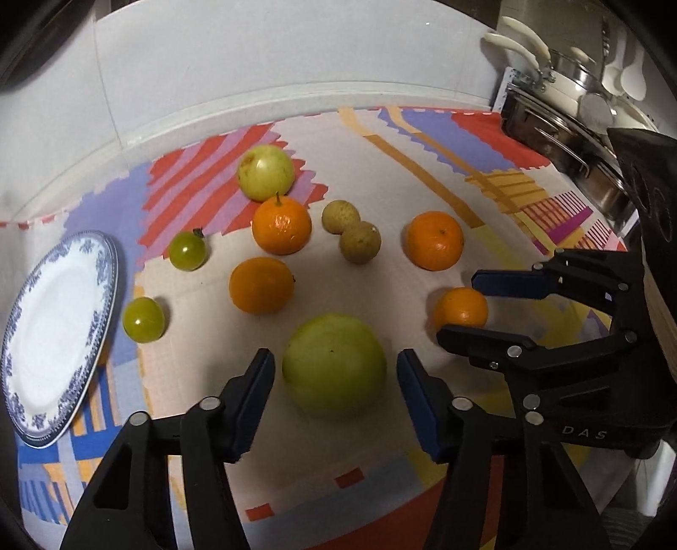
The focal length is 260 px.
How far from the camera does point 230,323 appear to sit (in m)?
0.149

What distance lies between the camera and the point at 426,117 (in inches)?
14.30

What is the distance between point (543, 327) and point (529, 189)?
0.243 m

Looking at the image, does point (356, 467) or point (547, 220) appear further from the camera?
point (547, 220)

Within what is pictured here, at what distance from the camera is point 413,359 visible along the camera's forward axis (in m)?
0.101

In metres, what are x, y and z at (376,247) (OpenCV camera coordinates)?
(0.027, -0.026, 0.168)

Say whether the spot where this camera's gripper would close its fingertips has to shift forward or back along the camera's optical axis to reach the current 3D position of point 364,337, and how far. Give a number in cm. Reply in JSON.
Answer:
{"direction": "back", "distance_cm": 2.4}

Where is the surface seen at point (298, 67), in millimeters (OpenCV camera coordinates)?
(-50, -300, 259)

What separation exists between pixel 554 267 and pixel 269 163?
212mm

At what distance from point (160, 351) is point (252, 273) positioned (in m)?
0.081

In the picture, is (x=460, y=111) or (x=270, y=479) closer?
(x=270, y=479)

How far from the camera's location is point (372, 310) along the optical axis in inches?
6.30

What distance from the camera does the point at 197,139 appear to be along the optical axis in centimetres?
26.6

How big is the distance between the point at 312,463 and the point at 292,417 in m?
0.027

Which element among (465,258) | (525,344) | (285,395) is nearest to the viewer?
(525,344)

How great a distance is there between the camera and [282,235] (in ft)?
0.528

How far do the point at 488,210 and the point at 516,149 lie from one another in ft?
1.031

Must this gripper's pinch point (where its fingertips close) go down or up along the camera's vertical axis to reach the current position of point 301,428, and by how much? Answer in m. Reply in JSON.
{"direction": "down", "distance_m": 0.037}

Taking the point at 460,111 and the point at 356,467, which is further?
the point at 460,111

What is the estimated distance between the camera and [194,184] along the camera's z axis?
229 mm

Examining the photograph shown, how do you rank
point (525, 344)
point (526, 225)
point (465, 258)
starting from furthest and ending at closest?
point (526, 225)
point (465, 258)
point (525, 344)

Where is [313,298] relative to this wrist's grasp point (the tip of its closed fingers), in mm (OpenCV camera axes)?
(-14, -28, 32)

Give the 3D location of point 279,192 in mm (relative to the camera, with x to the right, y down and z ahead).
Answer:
(-46, -78, 200)

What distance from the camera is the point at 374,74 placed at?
30.6 cm

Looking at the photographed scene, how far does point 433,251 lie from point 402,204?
8.2 centimetres

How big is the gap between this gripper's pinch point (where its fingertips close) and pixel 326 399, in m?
0.034

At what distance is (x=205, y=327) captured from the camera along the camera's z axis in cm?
14.6
